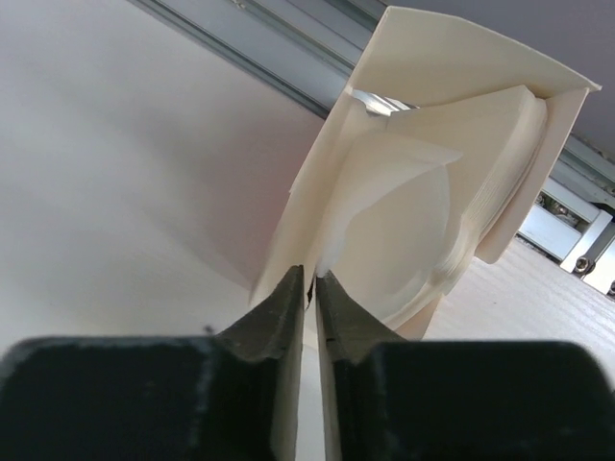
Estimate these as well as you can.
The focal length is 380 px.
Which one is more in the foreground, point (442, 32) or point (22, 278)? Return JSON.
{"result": "point (442, 32)"}
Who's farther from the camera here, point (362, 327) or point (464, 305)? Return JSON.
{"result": "point (464, 305)"}
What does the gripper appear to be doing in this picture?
Grasping a cream-coloured item
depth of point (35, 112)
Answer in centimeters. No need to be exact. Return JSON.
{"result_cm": 21}
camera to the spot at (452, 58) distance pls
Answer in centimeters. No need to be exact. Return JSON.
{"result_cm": 10}
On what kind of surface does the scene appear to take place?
A plain white surface
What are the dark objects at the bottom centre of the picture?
Gripper fingers
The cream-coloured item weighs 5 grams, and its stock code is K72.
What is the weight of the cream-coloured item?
5 grams
